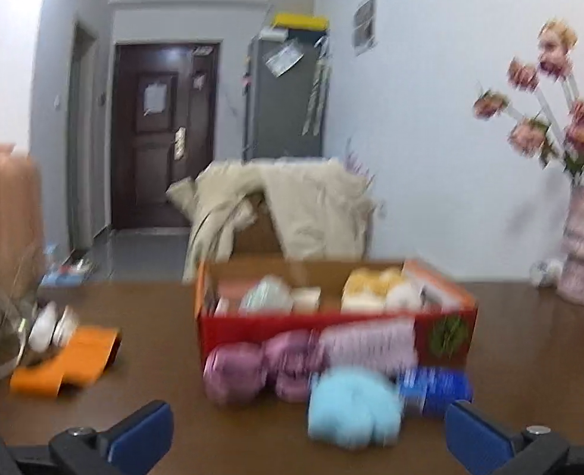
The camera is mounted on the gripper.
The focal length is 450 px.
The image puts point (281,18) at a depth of 3.14 m.
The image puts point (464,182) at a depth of 1.42 m.
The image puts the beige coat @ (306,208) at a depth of 1.31 m.
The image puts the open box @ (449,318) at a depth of 0.49 m.
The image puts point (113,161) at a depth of 4.61 m.
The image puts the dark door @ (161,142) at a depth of 4.68 m.
